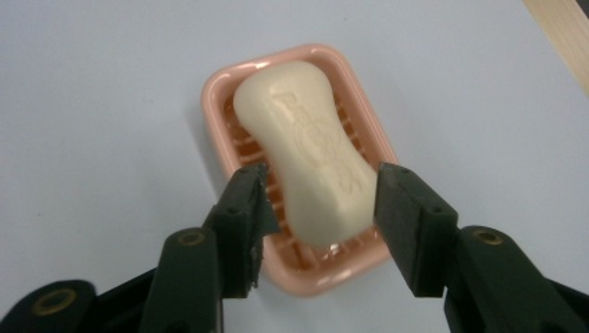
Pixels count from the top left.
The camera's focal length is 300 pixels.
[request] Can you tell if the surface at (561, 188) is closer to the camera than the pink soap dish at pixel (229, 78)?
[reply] No.
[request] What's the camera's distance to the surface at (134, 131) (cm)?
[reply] It's about 17.2 cm away.
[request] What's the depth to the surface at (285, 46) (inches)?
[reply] The depth is 7.8 in.
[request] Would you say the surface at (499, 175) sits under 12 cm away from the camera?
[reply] No.
